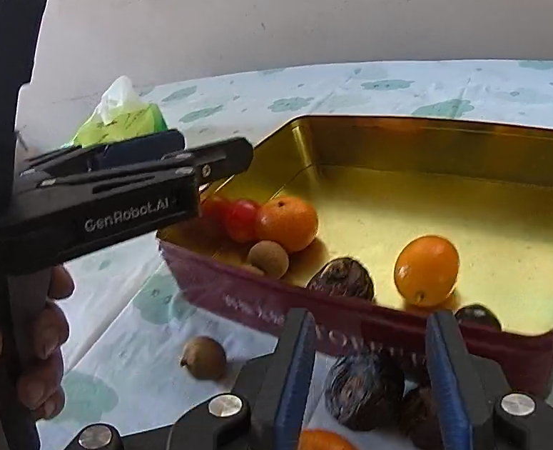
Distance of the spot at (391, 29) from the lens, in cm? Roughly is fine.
Around 68 cm.
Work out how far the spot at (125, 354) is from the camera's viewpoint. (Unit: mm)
Maybe 271 mm.
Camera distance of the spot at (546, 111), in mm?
Its depth is about 367 mm.
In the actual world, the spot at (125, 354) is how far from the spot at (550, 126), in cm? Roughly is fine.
approx 40 cm
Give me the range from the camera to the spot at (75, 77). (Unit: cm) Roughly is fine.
Around 130 cm.
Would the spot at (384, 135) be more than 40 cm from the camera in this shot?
no
